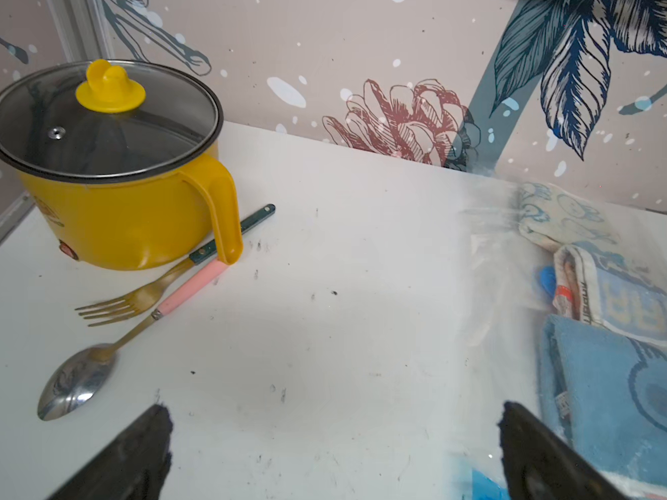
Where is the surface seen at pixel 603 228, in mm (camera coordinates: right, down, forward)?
(399, -31, 500)

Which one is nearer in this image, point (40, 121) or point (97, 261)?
point (40, 121)

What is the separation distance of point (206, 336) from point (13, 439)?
0.450ft

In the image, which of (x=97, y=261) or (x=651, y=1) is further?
(x=651, y=1)

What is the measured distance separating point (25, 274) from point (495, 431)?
1.462 ft

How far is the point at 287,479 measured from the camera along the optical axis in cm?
26.2

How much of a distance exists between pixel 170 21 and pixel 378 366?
0.488 meters

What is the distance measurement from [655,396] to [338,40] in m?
0.514

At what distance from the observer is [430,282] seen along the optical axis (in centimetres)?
40.1

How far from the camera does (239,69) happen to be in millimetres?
486

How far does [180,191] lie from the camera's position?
27.4cm

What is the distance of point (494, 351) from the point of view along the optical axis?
14.26 inches

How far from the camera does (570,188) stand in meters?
0.608

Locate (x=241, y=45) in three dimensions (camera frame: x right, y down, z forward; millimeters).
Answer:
(-131, -271, 464)

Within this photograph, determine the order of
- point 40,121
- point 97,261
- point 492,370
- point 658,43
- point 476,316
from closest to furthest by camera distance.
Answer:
point 40,121 < point 97,261 < point 492,370 < point 476,316 < point 658,43

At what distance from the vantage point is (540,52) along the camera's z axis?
1.501 ft

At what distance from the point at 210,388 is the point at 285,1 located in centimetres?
43.3

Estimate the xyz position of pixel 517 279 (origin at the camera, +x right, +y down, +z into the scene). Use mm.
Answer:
(233, 34, 433)

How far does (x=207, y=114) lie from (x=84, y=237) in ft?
0.464

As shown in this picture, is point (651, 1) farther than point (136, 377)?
Yes

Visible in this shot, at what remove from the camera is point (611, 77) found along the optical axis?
0.477m

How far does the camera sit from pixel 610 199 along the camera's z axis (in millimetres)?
621

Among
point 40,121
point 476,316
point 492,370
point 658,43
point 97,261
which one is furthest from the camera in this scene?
point 658,43
